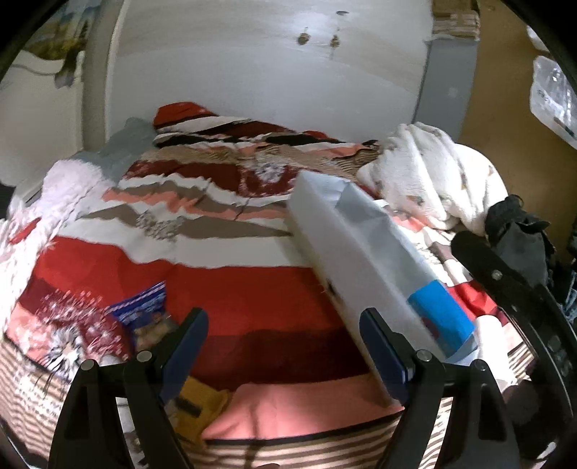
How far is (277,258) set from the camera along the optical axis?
0.33m

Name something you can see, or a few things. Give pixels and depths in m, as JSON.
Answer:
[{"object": "blue snack packet", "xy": [144, 310], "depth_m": 0.201}, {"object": "striped quilt", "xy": [224, 281], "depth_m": 0.285}, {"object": "long translucent plastic bin", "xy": [346, 252], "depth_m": 0.239}]

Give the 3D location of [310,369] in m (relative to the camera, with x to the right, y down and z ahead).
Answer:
(0.029, 0.133, 0.225)

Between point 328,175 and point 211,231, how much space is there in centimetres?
21.5

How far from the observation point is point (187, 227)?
35.4 cm

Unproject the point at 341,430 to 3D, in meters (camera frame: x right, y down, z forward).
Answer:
(0.060, 0.189, 0.172)

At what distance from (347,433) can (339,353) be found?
101 millimetres

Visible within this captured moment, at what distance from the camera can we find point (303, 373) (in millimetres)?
221

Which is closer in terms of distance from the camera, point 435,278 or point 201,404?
point 201,404

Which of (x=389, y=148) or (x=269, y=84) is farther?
(x=269, y=84)

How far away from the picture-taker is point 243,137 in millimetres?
827

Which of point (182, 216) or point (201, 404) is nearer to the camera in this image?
point (201, 404)

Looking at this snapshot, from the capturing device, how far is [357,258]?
225 millimetres

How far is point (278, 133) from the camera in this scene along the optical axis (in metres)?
0.84

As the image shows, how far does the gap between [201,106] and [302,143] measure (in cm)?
59.4

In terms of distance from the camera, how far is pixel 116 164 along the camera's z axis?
1.647ft

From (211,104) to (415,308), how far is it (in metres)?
1.20

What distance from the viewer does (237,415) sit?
0.18 m
